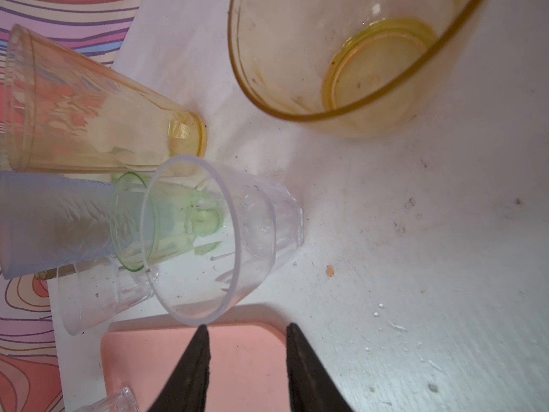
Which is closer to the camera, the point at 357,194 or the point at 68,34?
the point at 357,194

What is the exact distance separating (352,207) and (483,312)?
0.078 m

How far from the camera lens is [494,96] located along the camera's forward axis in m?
0.127

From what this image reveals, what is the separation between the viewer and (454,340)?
13.7cm

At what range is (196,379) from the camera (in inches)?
2.66

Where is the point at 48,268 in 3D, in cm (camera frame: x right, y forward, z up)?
(-19.5, 17.3, -5.0)

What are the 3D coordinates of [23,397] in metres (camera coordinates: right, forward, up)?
(-0.638, 0.501, -0.457)

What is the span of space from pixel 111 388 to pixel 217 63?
19.03 inches

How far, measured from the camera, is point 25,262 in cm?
15.1

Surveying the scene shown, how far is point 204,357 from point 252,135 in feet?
0.535

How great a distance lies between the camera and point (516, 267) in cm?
12.6

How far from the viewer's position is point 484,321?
131 millimetres

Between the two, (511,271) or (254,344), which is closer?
(511,271)

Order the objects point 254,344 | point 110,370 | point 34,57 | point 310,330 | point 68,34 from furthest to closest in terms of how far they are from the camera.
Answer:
point 110,370
point 68,34
point 254,344
point 310,330
point 34,57

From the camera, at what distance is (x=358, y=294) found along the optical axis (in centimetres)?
16.1

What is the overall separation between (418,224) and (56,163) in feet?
0.736

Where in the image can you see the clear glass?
(248,232)

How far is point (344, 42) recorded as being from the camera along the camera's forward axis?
160 millimetres
